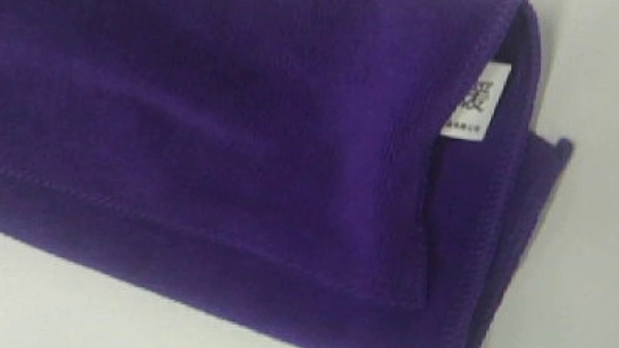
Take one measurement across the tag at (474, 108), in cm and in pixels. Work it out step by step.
True size ~ 2.5 cm
Endpoints: (460, 138), (498, 63)
Apparent size = sqrt((498 - 460)**2 + (138 - 63)**2) = 84 px
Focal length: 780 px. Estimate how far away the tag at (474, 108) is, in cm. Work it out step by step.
Distance = focal length * true size / apparent size = 780 * 2.5 / 84 = 23.2 cm
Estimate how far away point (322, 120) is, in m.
0.23
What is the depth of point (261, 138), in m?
0.23
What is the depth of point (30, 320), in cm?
27.6
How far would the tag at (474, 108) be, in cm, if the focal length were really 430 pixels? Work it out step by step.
Distance = focal length * true size / apparent size = 430 * 2.5 / 84 = 12.8 cm
